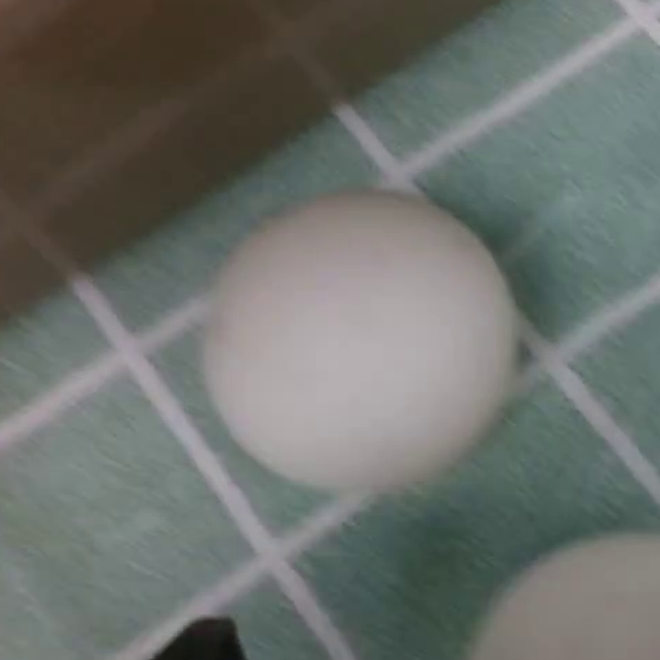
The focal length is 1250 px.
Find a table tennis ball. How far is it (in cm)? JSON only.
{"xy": [361, 334], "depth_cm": 14.9}
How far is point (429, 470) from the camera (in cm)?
16.0
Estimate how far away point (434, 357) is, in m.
0.151
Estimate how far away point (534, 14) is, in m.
0.209
